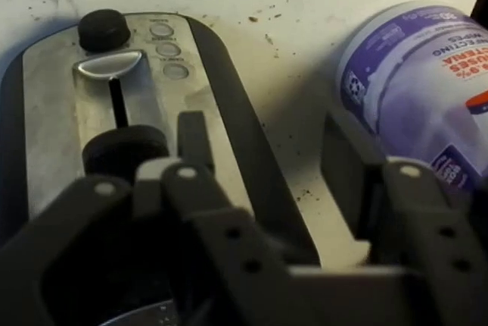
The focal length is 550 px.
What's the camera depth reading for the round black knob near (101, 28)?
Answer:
0.304 m
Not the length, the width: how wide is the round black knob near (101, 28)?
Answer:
0.028 m
